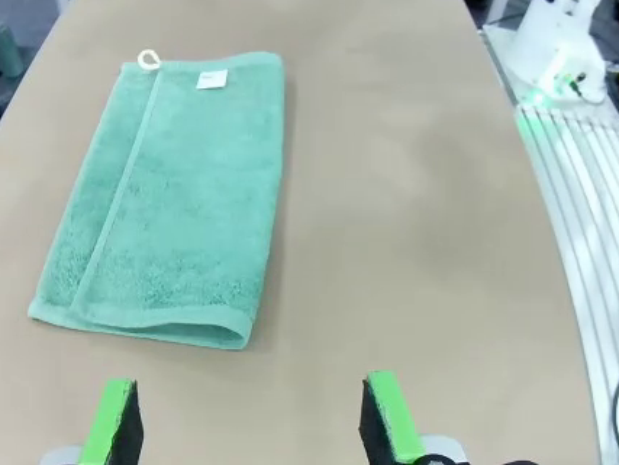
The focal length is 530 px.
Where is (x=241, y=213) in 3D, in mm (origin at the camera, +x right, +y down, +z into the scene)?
(-60, -17, 465)

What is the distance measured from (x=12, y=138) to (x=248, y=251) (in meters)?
0.299

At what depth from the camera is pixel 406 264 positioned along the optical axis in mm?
458

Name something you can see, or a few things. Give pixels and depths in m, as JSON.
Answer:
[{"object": "green towel", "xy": [168, 196], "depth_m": 0.471}]

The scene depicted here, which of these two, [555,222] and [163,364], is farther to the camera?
[555,222]

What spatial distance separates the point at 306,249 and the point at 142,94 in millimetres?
263

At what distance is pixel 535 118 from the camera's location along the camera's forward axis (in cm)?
83.0

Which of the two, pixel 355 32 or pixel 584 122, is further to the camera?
pixel 584 122

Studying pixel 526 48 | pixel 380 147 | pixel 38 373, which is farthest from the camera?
pixel 526 48

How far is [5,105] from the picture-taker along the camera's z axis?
1186 millimetres

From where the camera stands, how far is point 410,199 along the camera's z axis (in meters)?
0.503

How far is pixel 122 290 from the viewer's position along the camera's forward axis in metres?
0.410

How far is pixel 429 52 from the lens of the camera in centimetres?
65.8

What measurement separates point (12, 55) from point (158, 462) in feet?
4.241

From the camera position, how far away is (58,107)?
53.0 cm

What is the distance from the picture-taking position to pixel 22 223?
0.437 metres

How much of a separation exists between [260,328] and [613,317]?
0.501m

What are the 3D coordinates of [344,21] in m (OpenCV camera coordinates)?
(0.052, -0.288, 0.679)
